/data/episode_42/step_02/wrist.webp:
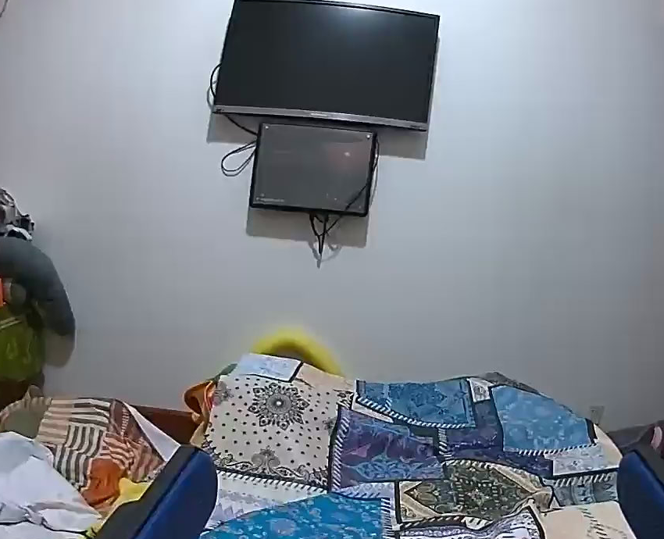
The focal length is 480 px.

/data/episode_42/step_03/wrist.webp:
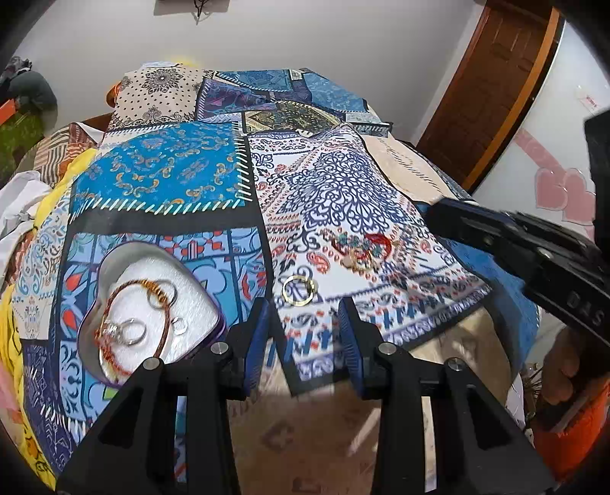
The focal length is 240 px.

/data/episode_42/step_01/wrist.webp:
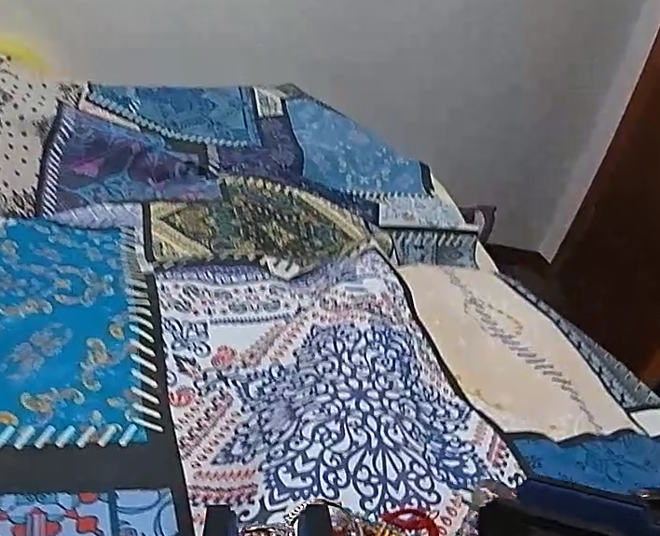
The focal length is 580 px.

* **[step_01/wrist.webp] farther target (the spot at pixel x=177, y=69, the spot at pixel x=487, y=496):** The spot at pixel x=177, y=69.
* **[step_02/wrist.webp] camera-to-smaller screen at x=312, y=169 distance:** 1.55 m.
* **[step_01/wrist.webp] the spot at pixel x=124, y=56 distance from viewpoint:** 1.35 m.
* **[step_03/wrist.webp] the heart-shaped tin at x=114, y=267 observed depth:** 0.12 m.
